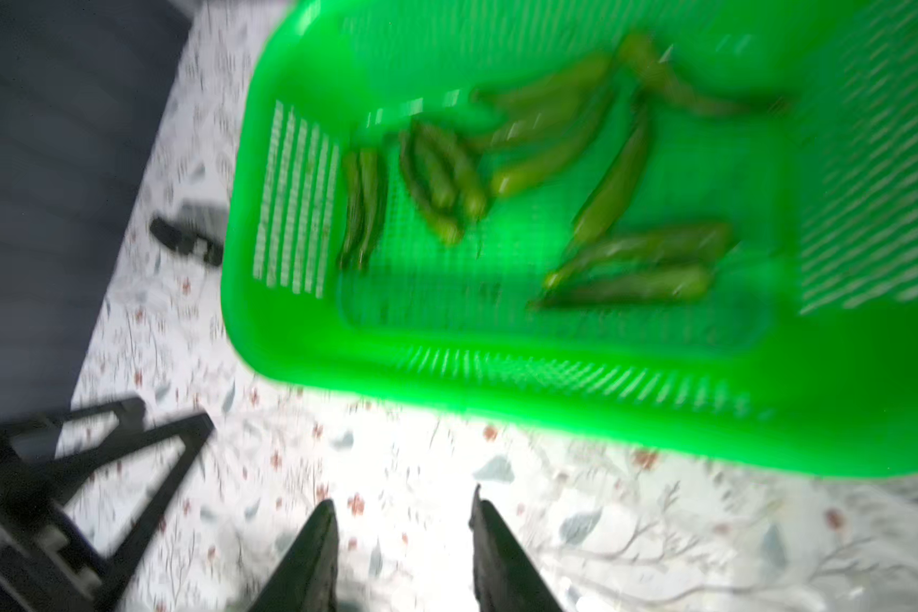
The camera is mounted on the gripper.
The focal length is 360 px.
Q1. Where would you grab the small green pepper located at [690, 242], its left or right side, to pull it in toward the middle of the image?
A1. left

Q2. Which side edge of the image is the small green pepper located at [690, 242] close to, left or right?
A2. right

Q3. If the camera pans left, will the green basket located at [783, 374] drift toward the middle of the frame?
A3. no

